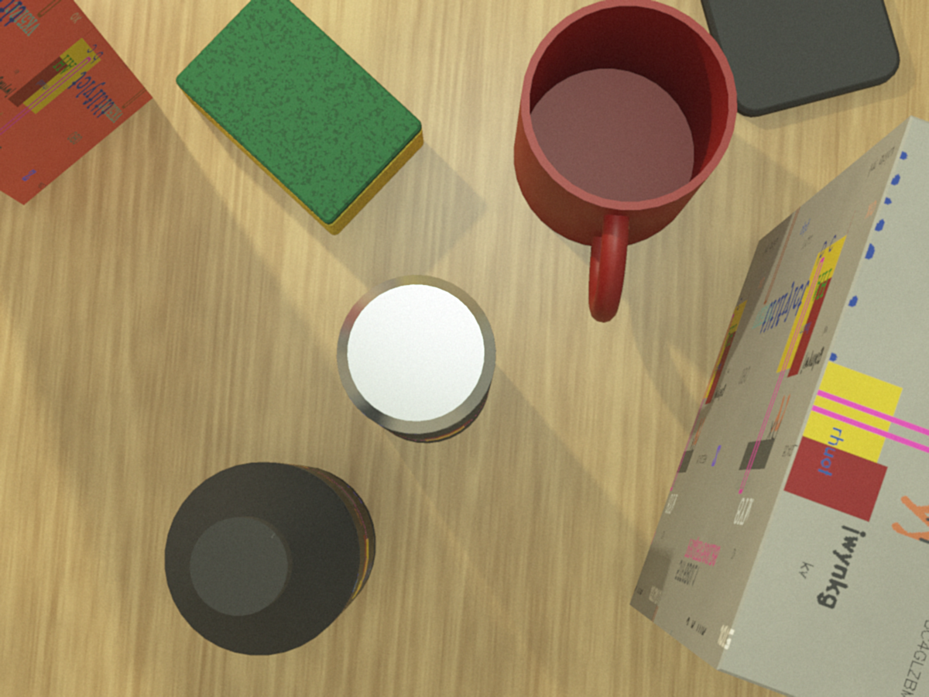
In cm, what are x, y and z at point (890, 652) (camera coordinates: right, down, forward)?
(11.4, 8.1, 41.2)

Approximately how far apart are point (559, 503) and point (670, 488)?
0.152ft

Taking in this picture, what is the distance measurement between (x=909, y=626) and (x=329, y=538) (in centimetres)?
19.2

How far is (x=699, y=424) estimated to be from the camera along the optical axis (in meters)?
0.622

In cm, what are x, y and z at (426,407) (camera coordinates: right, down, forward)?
(-1.3, 1.9, 50.8)

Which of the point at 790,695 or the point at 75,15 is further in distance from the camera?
the point at 75,15

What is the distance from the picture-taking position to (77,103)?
1.962 feet

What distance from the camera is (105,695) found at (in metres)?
0.632

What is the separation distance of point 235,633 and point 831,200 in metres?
0.241

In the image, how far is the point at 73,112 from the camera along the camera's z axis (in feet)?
1.977

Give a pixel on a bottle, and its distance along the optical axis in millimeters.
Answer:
(268, 555), 474 millimeters

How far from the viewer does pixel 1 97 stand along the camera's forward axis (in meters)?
0.543

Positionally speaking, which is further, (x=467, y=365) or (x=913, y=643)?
(x=467, y=365)

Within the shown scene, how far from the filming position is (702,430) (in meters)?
0.607

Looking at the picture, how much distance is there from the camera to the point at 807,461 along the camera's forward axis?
41.7cm

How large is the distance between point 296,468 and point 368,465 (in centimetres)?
11.0

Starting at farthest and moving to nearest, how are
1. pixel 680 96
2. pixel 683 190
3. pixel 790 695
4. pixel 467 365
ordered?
1. pixel 680 96
2. pixel 683 190
3. pixel 467 365
4. pixel 790 695

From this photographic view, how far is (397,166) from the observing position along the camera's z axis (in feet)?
2.093

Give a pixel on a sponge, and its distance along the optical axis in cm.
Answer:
(302, 110), 61.8 cm
